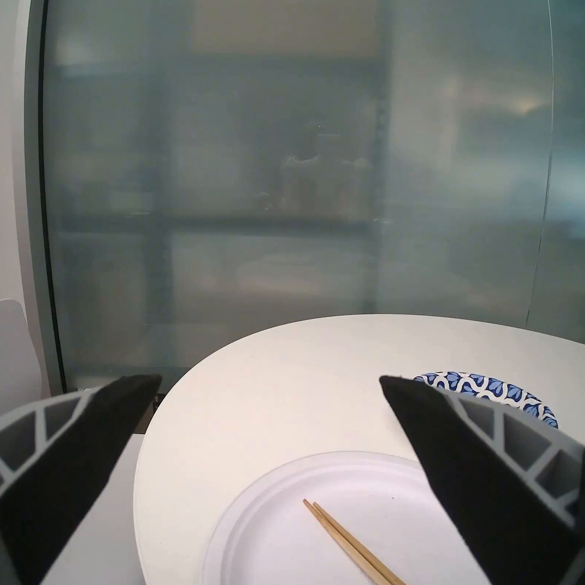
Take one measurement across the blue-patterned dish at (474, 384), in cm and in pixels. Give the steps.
Actual span ~ 15.3 cm
Opposite edges: (434, 372), (552, 411)
Span in pixels = sqrt((552 - 434)**2 + (411 - 372)**2) = 124 px
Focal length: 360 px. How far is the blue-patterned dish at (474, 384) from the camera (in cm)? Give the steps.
Distance from the camera = focal length * actual span / span in pixels = 360 * 15.3 / 124 = 44.4 cm
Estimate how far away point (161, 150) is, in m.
0.88
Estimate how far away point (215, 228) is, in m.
0.93
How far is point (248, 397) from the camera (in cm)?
49.9
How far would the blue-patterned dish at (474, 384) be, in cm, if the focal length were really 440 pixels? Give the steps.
Distance from the camera = focal length * actual span / span in pixels = 440 * 15.3 / 124 = 54.3 cm
